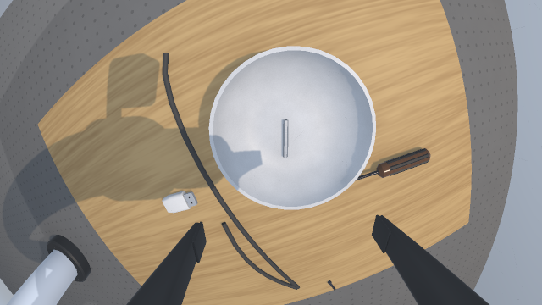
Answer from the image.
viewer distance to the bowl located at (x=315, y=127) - 0.195 meters.
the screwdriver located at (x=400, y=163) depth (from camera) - 0.196 meters.
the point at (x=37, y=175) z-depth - 0.216 meters.
